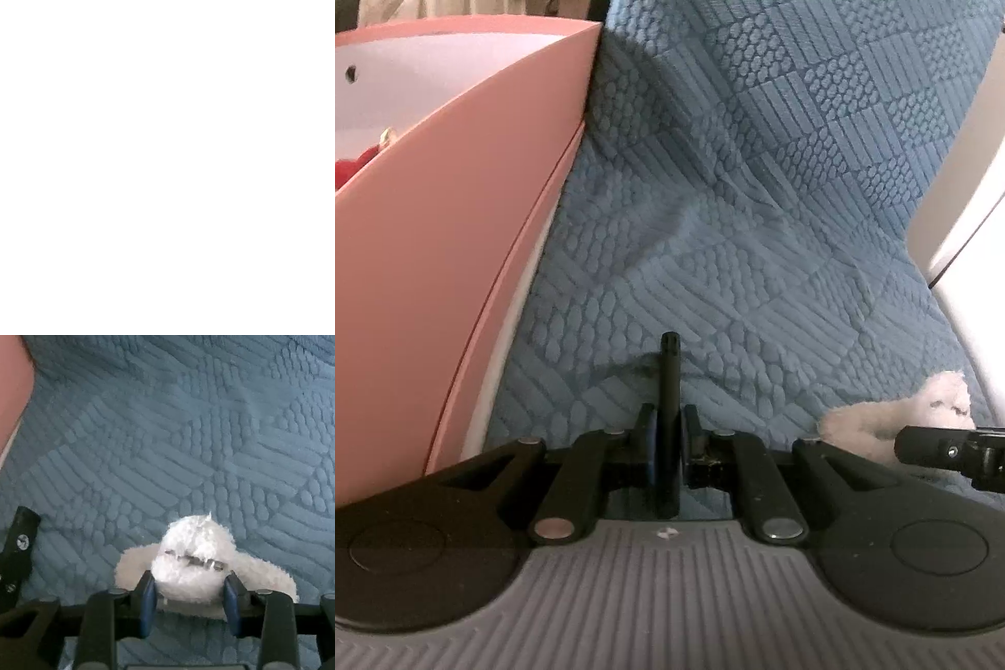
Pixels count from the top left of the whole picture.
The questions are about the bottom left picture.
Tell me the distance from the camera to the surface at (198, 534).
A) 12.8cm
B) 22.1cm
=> A) 12.8cm
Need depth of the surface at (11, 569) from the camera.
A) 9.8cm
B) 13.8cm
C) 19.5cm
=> C) 19.5cm
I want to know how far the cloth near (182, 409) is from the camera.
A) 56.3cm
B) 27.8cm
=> B) 27.8cm
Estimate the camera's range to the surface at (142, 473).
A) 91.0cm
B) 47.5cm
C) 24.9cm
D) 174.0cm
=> C) 24.9cm
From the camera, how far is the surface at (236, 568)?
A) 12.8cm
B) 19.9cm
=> A) 12.8cm
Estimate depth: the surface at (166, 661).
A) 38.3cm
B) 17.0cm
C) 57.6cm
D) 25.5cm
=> B) 17.0cm
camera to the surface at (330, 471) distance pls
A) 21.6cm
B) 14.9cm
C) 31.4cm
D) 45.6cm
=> A) 21.6cm
